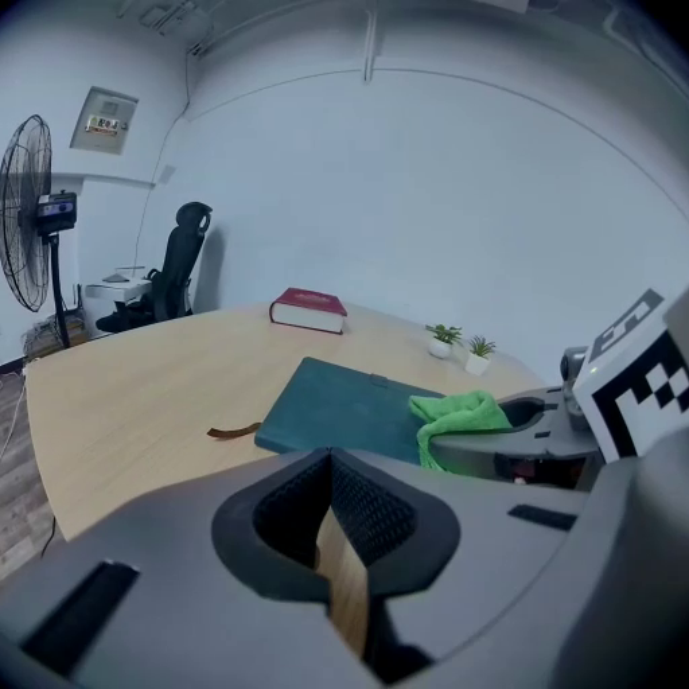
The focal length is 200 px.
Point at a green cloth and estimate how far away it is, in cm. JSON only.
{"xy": [477, 409], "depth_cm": 13.4}
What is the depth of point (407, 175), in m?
0.735
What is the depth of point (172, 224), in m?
1.274
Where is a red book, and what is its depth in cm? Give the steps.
Pixel: (298, 307)
Edges: (272, 303), (346, 316)
Apparent span = √((346 - 272)² + (316 - 303)²) = 75 px
True span ≈ 16.8 cm
Distance = focal length · true span / apparent span = 200 · 16.8 / 75 = 44.8 cm
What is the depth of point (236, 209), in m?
1.091
